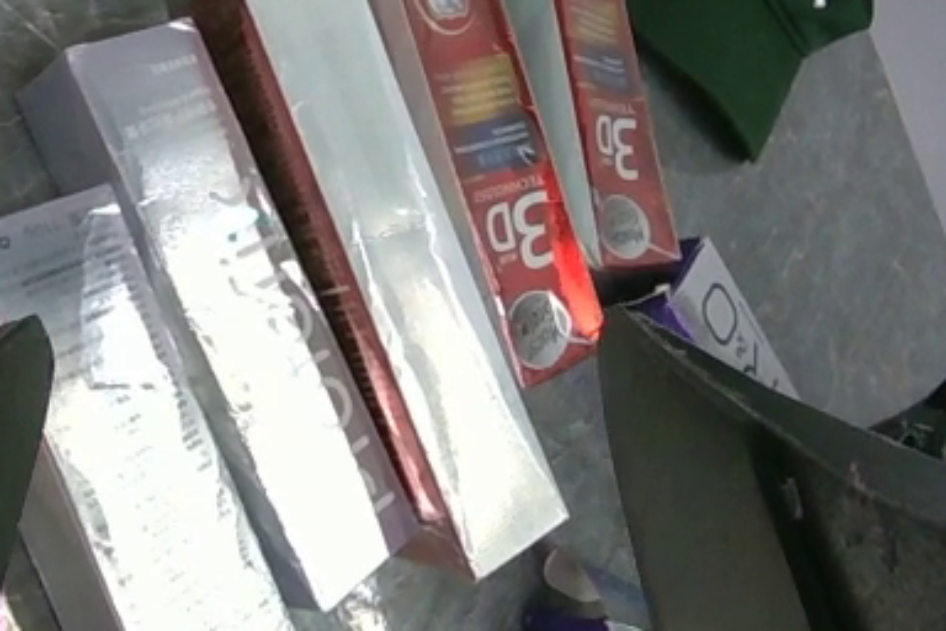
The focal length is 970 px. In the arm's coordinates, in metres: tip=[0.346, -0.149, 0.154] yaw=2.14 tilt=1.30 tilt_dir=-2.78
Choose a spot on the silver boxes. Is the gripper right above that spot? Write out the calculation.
Silver boxes: at (195, 262)
Going straight down, the gripper lands at: (5, 434)
Error right in the picture ≈ 0.035 m
Error up in the picture ≈ 0.045 m
Picture right, in the arm's axes = (cos(yaw), sin(yaw)) = (cos(2.14), sin(2.14)) = (-0.539, 0.842)
Picture up, in the arm's axes = (-sin(yaw), cos(yaw)) = (-0.842, -0.539)
Move = error right × picture right + error up × picture up = 0.035 × (-0.539, 0.842) + 0.045 × (-0.842, -0.539) = (-0.057, 0.005) m
Goal = tip + move = (0.346, -0.149) + (-0.057, 0.005) = (0.289, -0.144) m
Length of the move = √((-0.057)² + 0.005²) = 0.057 m
Lined up (within 0.02 m)? 0.057 ≥ 0.02, so no
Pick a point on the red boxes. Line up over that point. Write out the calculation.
Red boxes: at (479, 114)
Going straight down, the gripper lands at: (5, 434)
Error right in the picture ≈ 0.150 m
Error up in the picture ≈ 0.123 m
Picture right, in the arm's axes = (cos(yaw), sin(yaw)) = (cos(2.14), sin(2.14)) = (-0.539, 0.842)
Picture up, in the arm's axes = (-sin(yaw), cos(yaw)) = (-0.842, -0.539)
Move = error right × picture right + error up × picture up = 0.150 × (-0.539, 0.842) + 0.123 × (-0.842, -0.539) = (-0.184, 0.060) m
Goal = tip + move = (0.346, -0.149) + (-0.184, 0.060) = (0.162, -0.089) m
Length of the move = √((-0.184)² + 0.060²) = 0.194 m
Lined up already (within 0.02 m)? 0.194 ≥ 0.02, so no
